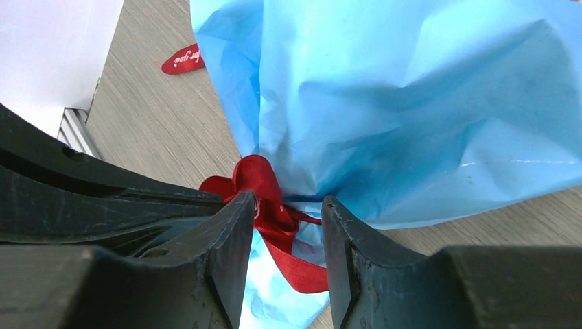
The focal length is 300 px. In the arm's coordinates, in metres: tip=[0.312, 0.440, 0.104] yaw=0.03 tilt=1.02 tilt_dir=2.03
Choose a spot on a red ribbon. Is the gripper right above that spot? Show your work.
Red ribbon: at (277, 218)
Where the gripper would land: (309, 195)
Offset right in the picture ≈ -0.017 m
Offset up in the picture ≈ -0.014 m
Picture right, in the arm's axes = (cos(yaw), sin(yaw)) = (cos(0.03), sin(0.03)) = (1.000, 0.030)
Picture up, in the arm's axes = (-sin(yaw), cos(yaw)) = (-0.030, 1.000)
Move = offset right · picture right + offset up · picture up = -0.017 · (1.000, 0.030) + (-0.014) · (-0.030, 1.000) = (-0.017, -0.015) m
New position = tip + move = (0.312, 0.440) + (-0.017, -0.015) = (0.295, 0.425) m
Distance to move = √((-0.017)² + (-0.015)²) = 0.023 m
Lined up (within 0.02 m)? 0.023 ≥ 0.02, so no
